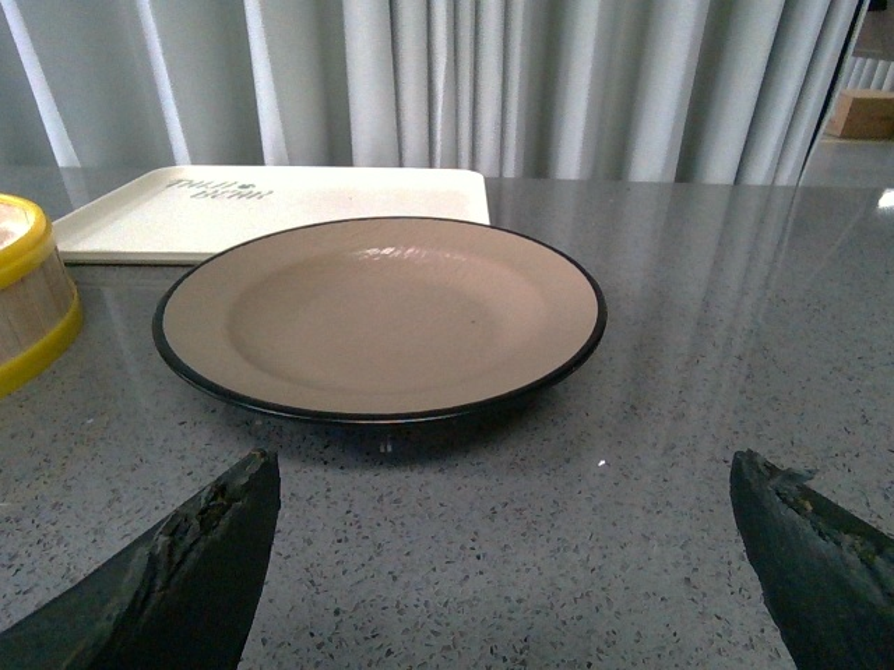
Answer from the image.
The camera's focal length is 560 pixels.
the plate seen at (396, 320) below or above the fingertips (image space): above
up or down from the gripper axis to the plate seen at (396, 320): down
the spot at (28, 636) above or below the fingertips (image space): below
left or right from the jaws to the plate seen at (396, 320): left
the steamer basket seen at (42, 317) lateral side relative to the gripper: left
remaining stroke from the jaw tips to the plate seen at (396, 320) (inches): 8.4
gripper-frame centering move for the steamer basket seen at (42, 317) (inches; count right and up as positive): -9.3, -2.9
